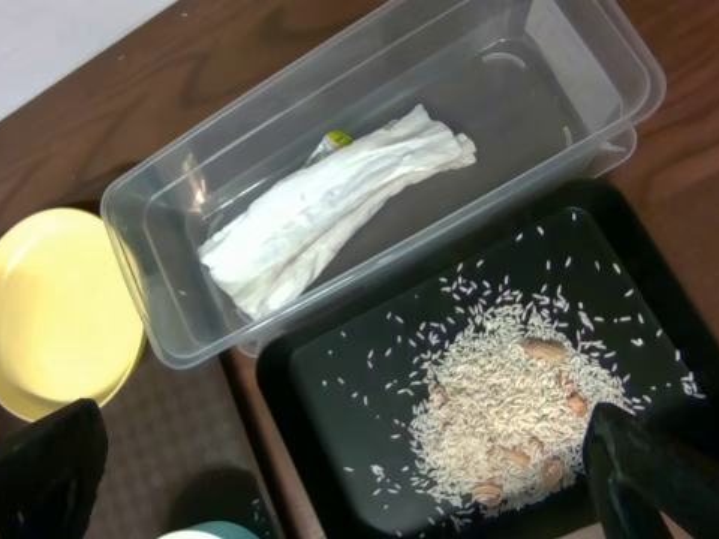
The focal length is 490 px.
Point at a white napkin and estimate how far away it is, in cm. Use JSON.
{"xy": [274, 247], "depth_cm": 34.9}
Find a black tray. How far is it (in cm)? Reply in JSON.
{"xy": [337, 428], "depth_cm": 36.5}
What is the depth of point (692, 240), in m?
0.318
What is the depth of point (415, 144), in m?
0.338
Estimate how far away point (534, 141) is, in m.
0.343
